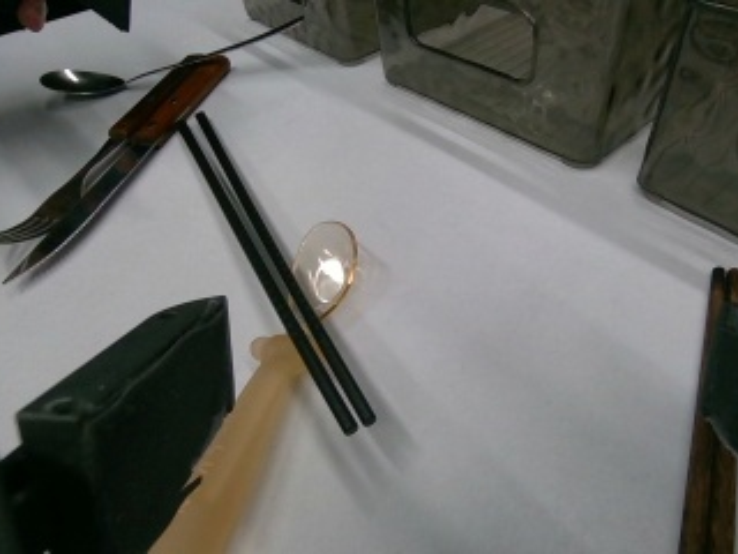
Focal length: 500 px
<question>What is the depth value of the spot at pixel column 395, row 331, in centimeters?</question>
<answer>18.0 cm</answer>
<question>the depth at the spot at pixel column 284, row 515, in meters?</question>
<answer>0.144 m</answer>
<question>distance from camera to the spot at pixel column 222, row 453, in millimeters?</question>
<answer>147 mm</answer>
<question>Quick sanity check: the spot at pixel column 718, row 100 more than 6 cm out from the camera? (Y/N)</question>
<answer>Y</answer>
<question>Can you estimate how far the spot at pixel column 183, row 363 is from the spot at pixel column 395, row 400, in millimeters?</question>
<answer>97 mm</answer>
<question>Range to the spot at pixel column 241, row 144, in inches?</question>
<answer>11.2 in</answer>
